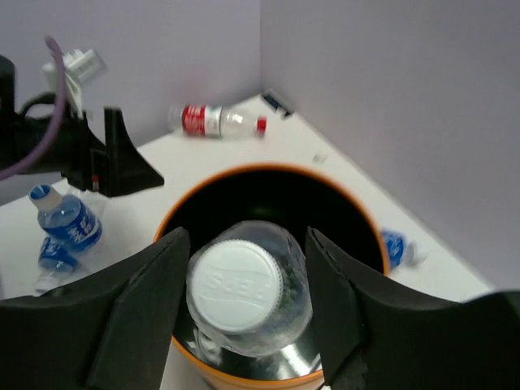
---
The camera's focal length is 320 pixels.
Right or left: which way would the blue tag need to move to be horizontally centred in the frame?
right

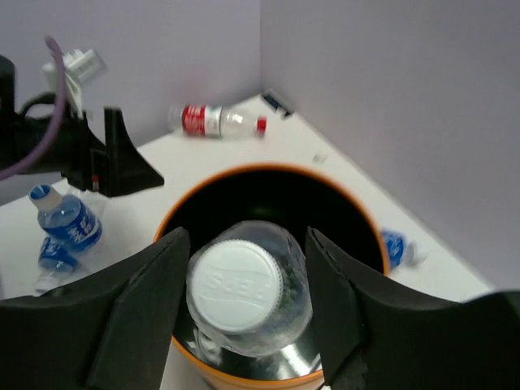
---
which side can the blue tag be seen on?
left

